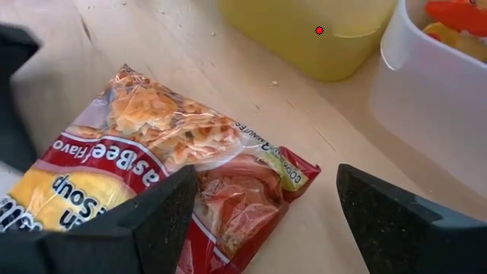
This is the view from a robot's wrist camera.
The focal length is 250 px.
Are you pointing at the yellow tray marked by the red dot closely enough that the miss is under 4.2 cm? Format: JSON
{"result": false}
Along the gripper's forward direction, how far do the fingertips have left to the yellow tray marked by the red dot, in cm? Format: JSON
{"result_cm": 4.1}
